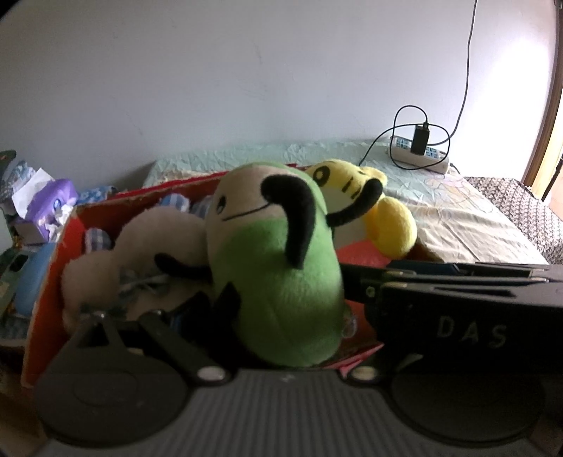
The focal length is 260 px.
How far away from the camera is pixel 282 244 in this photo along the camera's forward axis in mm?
107

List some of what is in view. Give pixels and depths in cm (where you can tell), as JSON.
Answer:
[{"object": "purple tissue pack", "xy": [53, 200]}, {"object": "green plush", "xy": [278, 281], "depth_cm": 10.1}]

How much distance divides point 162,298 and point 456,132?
95.7 cm

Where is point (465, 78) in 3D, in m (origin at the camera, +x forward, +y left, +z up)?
(0.591, -0.566, 0.502)

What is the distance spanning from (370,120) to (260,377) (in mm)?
716

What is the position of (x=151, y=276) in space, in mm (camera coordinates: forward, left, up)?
(140, 83, -25)

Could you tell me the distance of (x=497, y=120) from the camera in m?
0.719

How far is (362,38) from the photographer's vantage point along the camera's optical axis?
19.22 inches

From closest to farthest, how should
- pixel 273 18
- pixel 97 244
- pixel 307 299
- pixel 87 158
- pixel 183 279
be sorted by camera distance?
pixel 307 299 → pixel 183 279 → pixel 97 244 → pixel 273 18 → pixel 87 158

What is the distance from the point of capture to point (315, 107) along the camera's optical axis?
0.592 metres

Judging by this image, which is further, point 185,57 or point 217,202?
point 185,57

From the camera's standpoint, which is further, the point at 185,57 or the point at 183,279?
the point at 185,57

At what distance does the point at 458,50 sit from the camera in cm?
52.2

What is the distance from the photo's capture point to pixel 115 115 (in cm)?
46.8

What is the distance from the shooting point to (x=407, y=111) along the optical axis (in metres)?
0.644

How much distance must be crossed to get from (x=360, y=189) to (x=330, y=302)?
0.354 ft

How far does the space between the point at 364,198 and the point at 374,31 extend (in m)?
0.612

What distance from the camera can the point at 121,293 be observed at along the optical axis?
142mm
